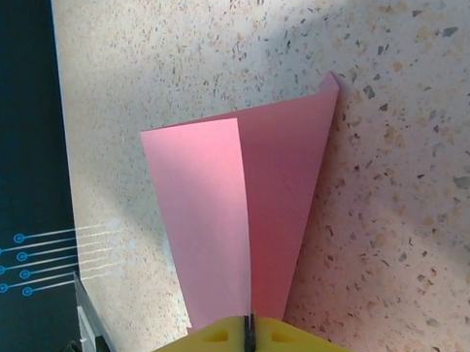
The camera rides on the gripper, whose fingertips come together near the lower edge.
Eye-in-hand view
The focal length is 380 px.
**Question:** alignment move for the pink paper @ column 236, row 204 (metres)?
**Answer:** left by 0.005 m and up by 0.015 m

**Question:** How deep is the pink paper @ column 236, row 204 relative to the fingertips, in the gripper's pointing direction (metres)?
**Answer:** 0.042 m

